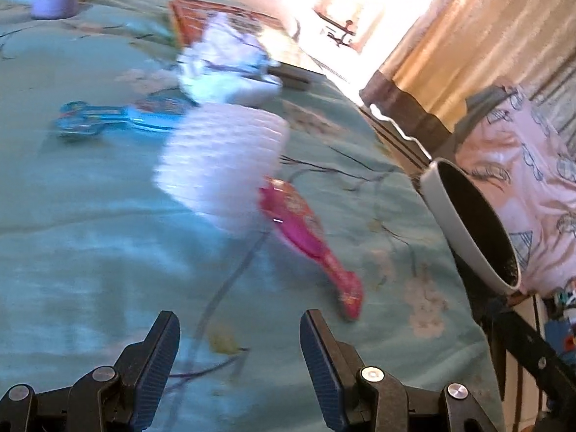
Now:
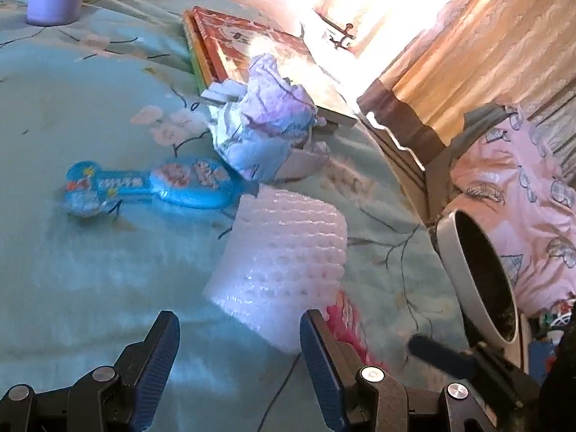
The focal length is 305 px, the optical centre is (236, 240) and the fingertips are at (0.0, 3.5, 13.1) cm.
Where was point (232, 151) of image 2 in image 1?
[194, 87]
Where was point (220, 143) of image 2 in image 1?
[186, 84]
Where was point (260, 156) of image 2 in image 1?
[216, 87]
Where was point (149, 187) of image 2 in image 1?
[124, 115]
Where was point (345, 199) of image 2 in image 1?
[312, 137]
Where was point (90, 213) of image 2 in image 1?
[74, 130]
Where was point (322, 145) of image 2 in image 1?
[270, 77]
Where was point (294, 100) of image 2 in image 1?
[245, 45]
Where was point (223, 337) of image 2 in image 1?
[179, 224]
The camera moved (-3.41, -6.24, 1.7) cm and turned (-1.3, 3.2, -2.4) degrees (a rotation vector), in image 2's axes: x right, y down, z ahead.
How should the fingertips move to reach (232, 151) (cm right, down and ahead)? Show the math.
Match in image 1: (194, 87)
Lens distortion: too large to triangulate
Depth by eye ~ 17.7 cm
Right of the camera = (x - centre x) * depth / focal length = (232 - 236) * 17.7 / 305 = -0.2 cm
Down from the camera = (y - centre y) * depth / focal length = (151 - 240) * 17.7 / 305 = -5.2 cm
From the fingertips = (right, down, depth) - fingertips = (-0.2, -5.2, 17.7) - (0.0, 3.5, 13.1) = (-0.2, -8.7, 4.6) cm
Between the fingers? no
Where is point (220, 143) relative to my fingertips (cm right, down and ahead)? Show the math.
Match in image 1: (186, 84)
Lens distortion: too large to triangulate
Depth by eye ~ 18.4 cm
Right of the camera ~ -1.0 cm
Down from the camera ~ -6.1 cm
From the fingertips = (right, down, depth) - fingertips = (-1.0, -6.1, 18.4) - (0.0, 3.5, 13.1) = (-1.0, -9.6, 5.3) cm
Between the fingers? no
